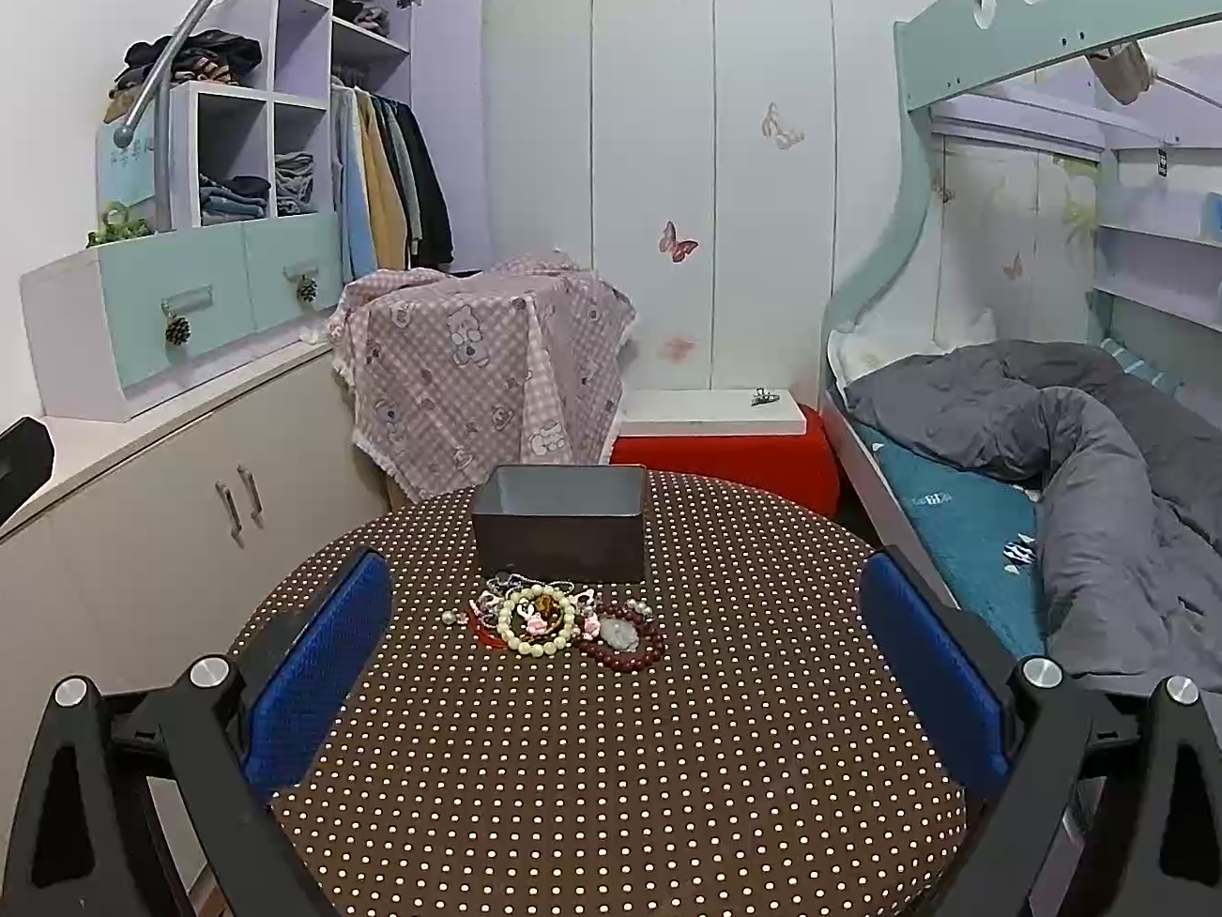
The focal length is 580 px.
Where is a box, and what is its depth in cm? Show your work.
Pixel: (559, 536)
Edge pixels: (473, 524), (644, 524)
Size in pixels = 644 - 473 = 171 px
Real size ≈ 14.0 cm
Depth = focal length × real size / size in pixels = 580 × 14.0 / 171 = 47.5 cm
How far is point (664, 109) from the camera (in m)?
1.68
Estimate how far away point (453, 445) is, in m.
1.26
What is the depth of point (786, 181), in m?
1.71
